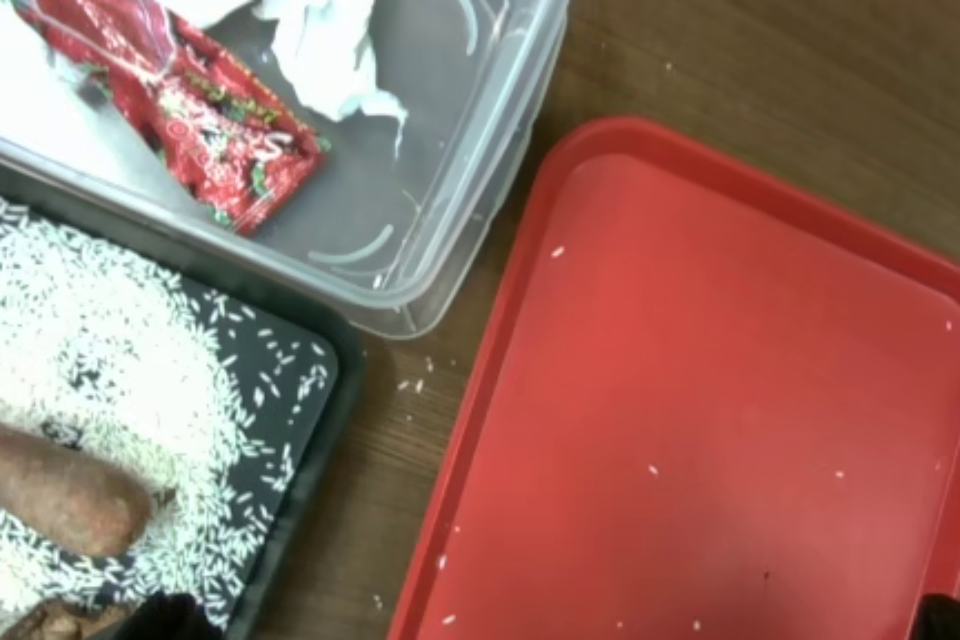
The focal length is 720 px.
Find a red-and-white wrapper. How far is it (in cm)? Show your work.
Pixel: (185, 87)
Opposite edges: (115, 105), (188, 28)
Span in the image = sqrt((188 - 115)^2 + (105 - 28)^2) = 106 px
Real span ≈ 4.2 cm
Distance = focal length * real span / span in the image = 720 * 4.2 / 106 = 28.5 cm
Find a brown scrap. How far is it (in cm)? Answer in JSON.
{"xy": [63, 627], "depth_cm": 28.1}
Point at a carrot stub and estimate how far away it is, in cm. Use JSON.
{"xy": [7, 456], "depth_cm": 26.0}
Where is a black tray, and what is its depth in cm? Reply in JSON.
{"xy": [274, 465], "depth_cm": 31.0}
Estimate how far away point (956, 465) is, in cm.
41.4
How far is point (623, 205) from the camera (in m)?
0.35
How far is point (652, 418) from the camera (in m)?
0.36
